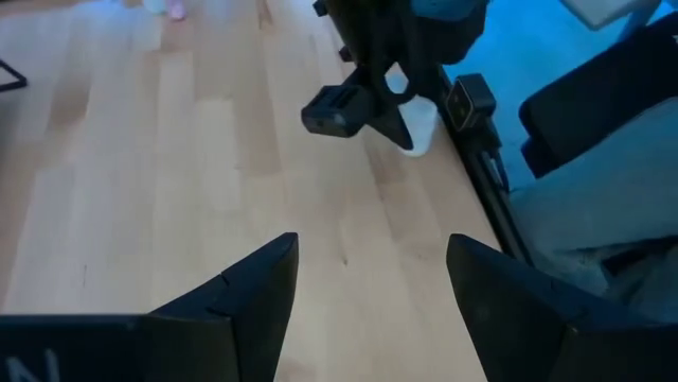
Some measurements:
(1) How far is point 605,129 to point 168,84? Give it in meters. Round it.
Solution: 0.75
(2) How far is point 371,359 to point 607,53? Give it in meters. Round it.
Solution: 0.83
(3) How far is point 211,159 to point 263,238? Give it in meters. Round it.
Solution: 0.12
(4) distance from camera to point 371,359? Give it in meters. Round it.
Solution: 0.29
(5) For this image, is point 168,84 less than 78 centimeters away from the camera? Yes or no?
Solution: yes
